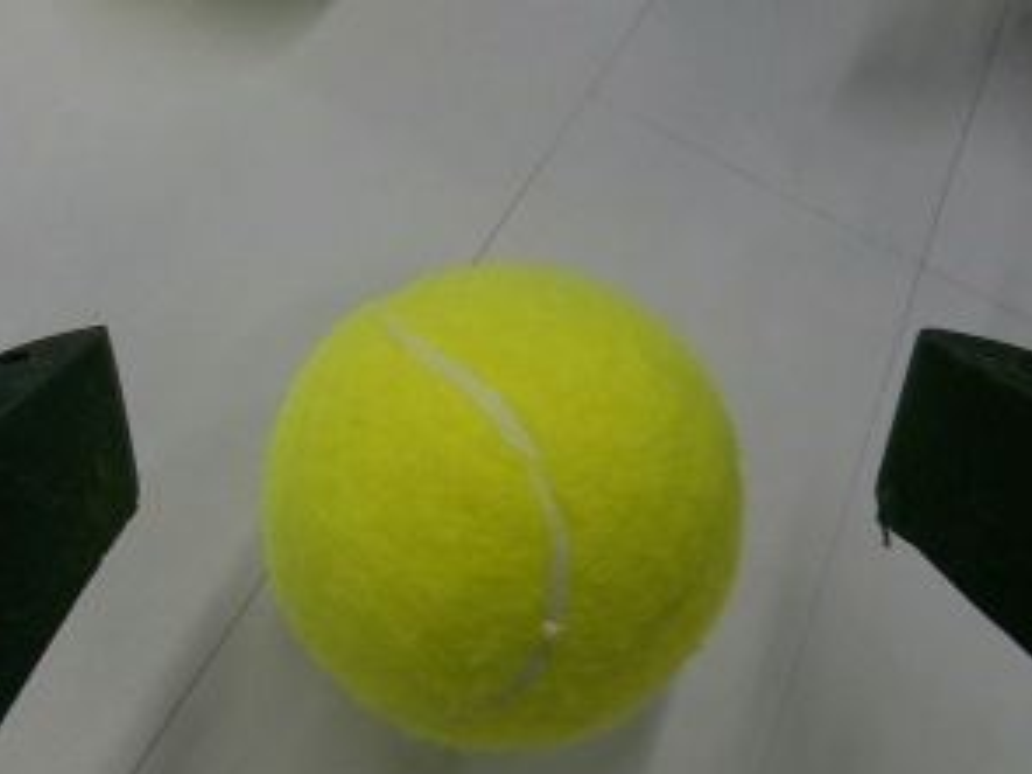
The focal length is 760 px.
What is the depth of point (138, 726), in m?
0.12
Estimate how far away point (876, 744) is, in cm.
13.5
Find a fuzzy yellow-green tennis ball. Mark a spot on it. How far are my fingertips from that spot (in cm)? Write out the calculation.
Where the fingertips would meet: at (491, 387), depth ~ 10.8 cm
Fuzzy yellow-green tennis ball: at (502, 506), depth ~ 7.8 cm
Ahead = object depth - fingertip depth = 7.8 - 10.8 = -3.0 cm
Right of the fingertips ~ 0.0 cm
Down from the fingertips ~ 1.3 cm
Distance = sqrt(ahead**2 + right**2 + down**2) = sqrt((-3.0)**2 + 0.0**2 + 1.3**2) = 3.3 cm
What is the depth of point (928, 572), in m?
0.15
